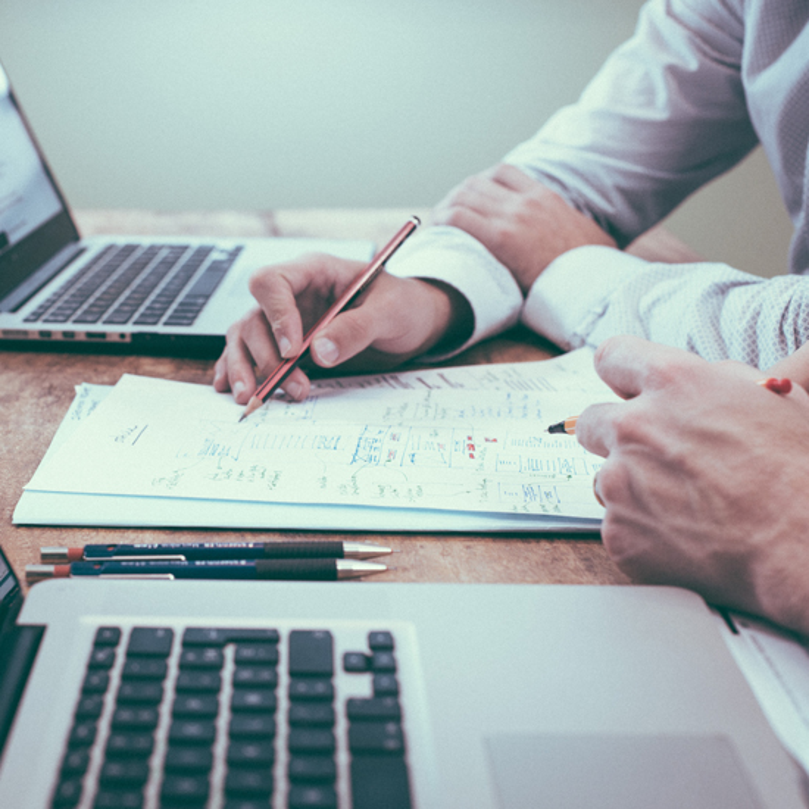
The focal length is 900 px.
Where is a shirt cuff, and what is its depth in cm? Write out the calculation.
Position in the image: (464, 278)
Opposite edges: (414, 236), (514, 324)
Apparent size = sqrt((514 - 414)**2 + (324 - 236)**2) = 133 px
True size ~ 7.6 cm
Depth = focal length * true size / apparent size = 900 * 7.6 / 133 = 51.4 cm
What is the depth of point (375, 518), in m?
0.36
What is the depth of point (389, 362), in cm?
47.3
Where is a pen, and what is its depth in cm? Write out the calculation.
Position in the image: (211, 568)
Opposite edges: (25, 571), (387, 568)
Apparent size = sqrt((387 - 25)**2 + (571 - 568)**2) = 362 px
True size ~ 13.2 cm
Depth = focal length * true size / apparent size = 900 * 13.2 / 362 = 32.8 cm
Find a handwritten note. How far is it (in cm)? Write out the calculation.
Position in the image: (349, 444)
Opposite edges: (53, 453), (596, 458)
Apparent size = sqrt((596 - 53)**2 + (458 - 453)**2) = 543 px
True size ~ 23.7 cm
Depth = focal length * true size / apparent size = 900 * 23.7 / 543 = 39.3 cm
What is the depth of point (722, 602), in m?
0.32
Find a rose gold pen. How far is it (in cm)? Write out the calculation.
Position in the image: (331, 315)
Opposite edges: (239, 419), (417, 216)
Apparent size = sqrt((417 - 239)**2 + (419 - 216)**2) = 270 px
True size ~ 13.3 cm
Depth = focal length * true size / apparent size = 900 * 13.3 / 270 = 44.3 cm
